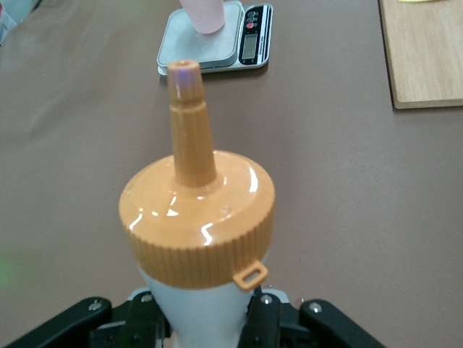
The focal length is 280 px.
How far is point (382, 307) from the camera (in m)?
0.30
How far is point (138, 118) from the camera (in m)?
0.50
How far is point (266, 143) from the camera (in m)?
0.42
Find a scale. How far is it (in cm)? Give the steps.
Location: (239, 46)
Edge pixels: (162, 42), (270, 32)
Apparent size = sqrt((270 - 162)^2 + (42 - 32)^2) = 108 px
True size ≈ 19.7 cm
Distance from the camera = focal length * true size / apparent size = 280 * 19.7 / 108 = 51.1 cm
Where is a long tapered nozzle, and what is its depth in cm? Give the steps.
Location: (192, 139)
Edge pixels: (182, 61), (197, 186)
Apparent size = sqrt((197 - 182)^2 + (186 - 61)^2) = 126 px
True size ≈ 3.5 cm
Distance from the camera = focal length * true size / apparent size = 280 * 3.5 / 126 = 7.8 cm
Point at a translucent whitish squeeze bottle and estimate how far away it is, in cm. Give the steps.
Location: (197, 209)
Edge pixels: (120, 199), (272, 211)
Apparent size = sqrt((272 - 120)^2 + (211 - 199)^2) = 152 px
True size ≈ 4.6 cm
Distance from the camera = focal length * true size / apparent size = 280 * 4.6 / 152 = 8.5 cm
